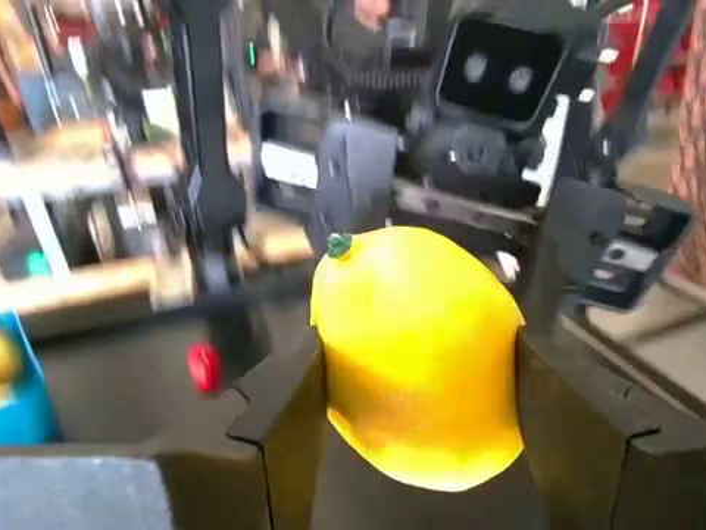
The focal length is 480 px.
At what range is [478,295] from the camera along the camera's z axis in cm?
9.6

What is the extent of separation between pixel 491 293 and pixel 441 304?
0.043ft

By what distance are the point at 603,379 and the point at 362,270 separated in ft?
0.159

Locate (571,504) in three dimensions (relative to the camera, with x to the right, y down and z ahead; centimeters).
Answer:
(3.5, 3.8, 7.3)

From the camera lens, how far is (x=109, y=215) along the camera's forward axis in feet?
7.232

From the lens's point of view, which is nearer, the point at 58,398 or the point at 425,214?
the point at 425,214

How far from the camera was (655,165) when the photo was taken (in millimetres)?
3206

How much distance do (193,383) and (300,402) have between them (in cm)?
42.0

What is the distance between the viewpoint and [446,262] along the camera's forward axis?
9.8cm

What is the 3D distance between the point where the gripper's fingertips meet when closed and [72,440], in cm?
40.9

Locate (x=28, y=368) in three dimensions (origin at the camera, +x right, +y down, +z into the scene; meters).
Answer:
(-0.285, 0.092, 0.431)

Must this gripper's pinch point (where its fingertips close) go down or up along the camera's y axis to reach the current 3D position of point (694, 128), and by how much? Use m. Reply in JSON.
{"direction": "up", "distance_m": 0.554}

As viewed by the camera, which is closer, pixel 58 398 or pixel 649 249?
pixel 649 249

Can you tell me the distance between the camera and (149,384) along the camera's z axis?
0.463m

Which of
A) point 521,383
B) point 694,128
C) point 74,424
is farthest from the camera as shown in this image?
point 694,128

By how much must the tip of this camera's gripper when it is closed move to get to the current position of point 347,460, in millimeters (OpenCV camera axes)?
(-19, 130, 257)

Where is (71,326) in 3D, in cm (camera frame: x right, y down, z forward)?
(-31.8, 6.9, 55.2)

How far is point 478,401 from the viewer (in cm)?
9.2

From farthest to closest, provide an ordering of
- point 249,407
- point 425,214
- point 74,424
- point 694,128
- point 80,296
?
point 694,128
point 80,296
point 74,424
point 425,214
point 249,407

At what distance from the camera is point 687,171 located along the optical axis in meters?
1.865

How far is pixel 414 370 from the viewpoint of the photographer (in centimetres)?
9.0

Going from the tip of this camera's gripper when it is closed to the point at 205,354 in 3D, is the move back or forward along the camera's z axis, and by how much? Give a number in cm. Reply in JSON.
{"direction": "forward", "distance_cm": 35.7}

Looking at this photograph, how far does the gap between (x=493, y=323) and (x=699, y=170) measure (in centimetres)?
224.1

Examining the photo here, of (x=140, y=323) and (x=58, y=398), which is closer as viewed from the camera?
(x=58, y=398)

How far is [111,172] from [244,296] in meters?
1.085

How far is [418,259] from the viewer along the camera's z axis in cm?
9.8

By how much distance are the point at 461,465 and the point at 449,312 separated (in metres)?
0.032
